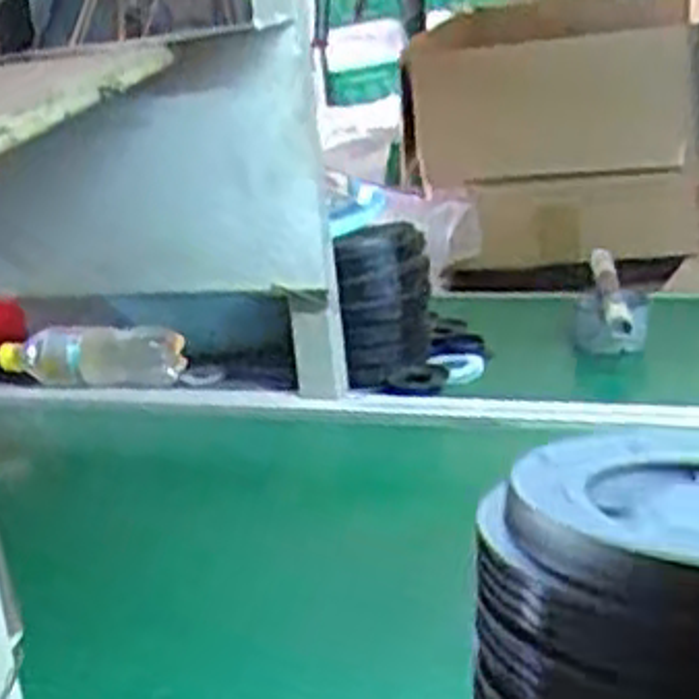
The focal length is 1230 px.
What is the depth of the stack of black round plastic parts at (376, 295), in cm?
120.0
